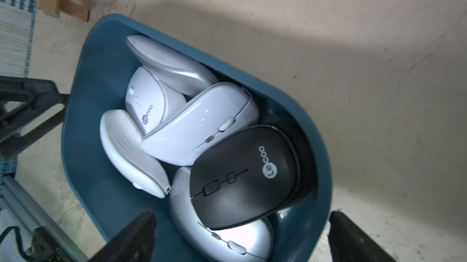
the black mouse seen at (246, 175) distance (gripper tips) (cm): 3.5
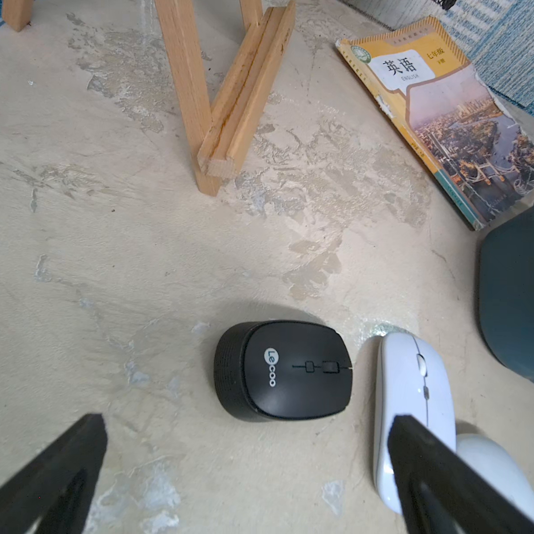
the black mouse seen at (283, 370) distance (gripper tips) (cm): 8.7
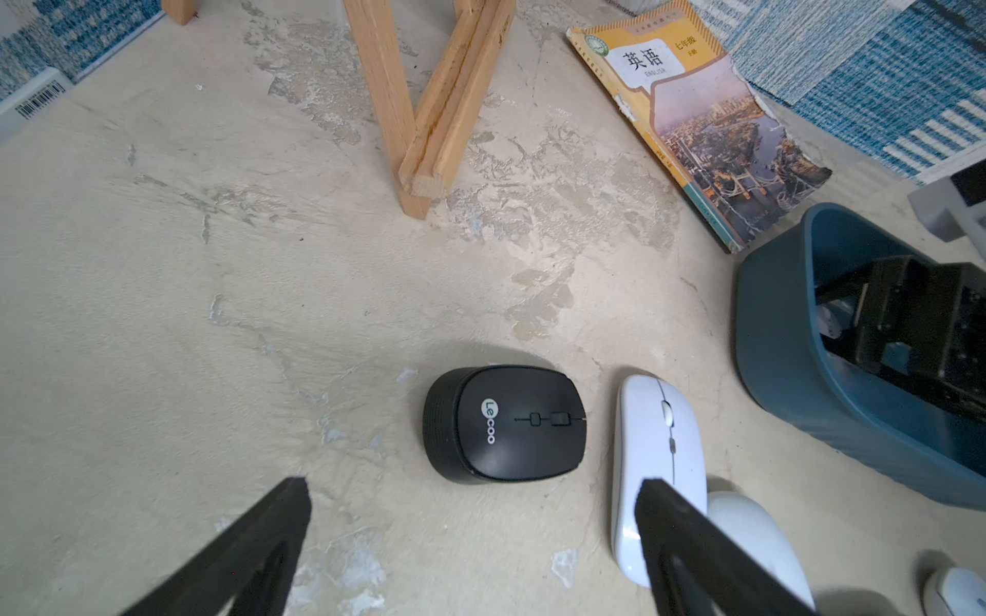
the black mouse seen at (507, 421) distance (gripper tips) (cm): 8.4
